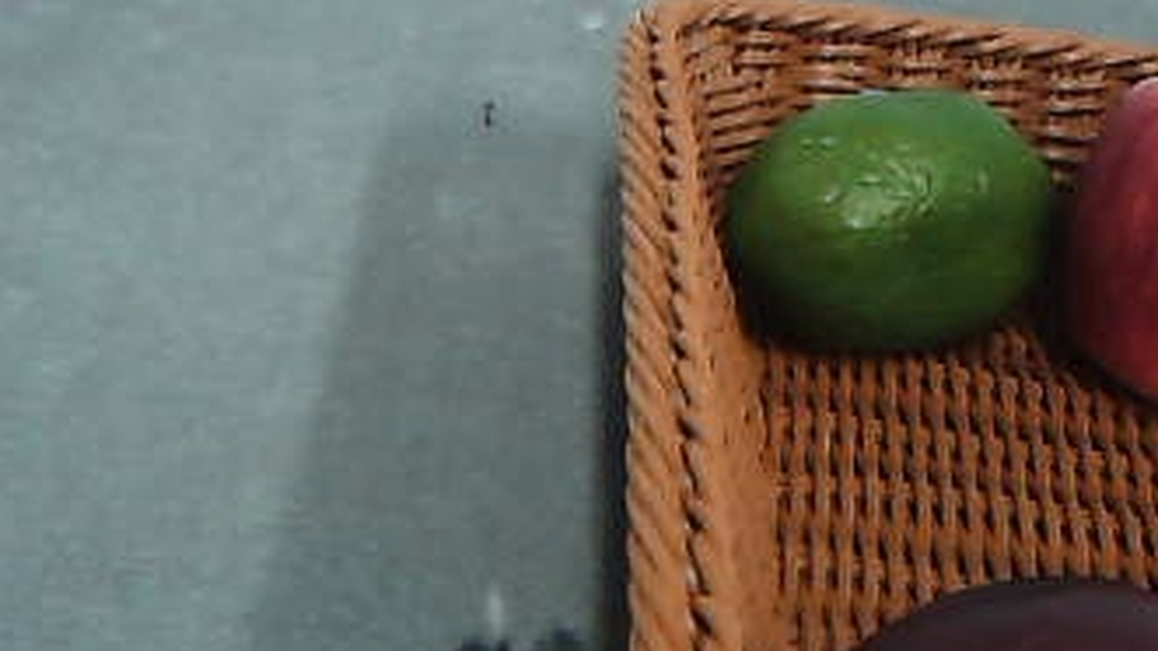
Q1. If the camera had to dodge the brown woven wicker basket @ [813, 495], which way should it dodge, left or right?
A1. Left

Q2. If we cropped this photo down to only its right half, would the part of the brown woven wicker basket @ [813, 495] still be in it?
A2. Yes

